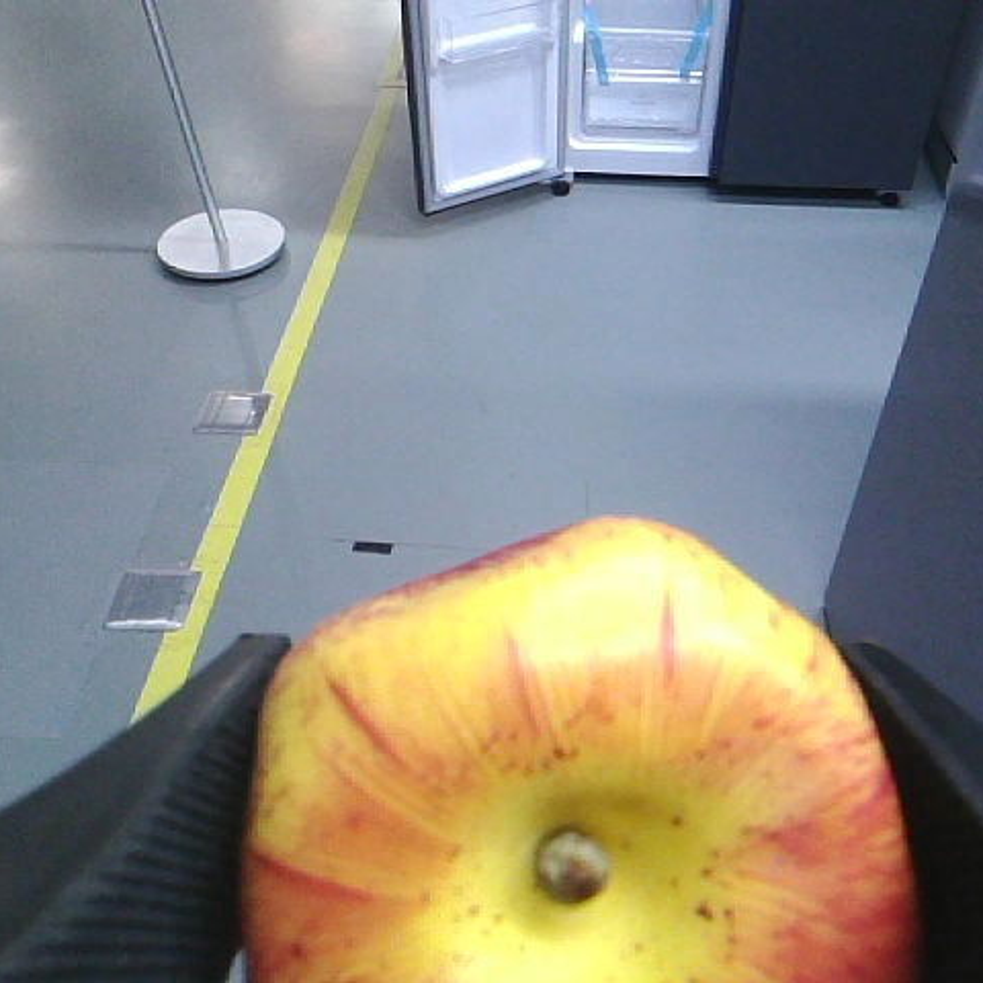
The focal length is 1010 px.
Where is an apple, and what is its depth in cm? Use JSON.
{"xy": [572, 758], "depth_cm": 8.9}
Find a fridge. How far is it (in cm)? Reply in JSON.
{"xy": [531, 91], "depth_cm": 229.3}
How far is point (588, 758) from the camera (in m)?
0.089
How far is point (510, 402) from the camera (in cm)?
190.7
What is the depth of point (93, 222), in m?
2.379
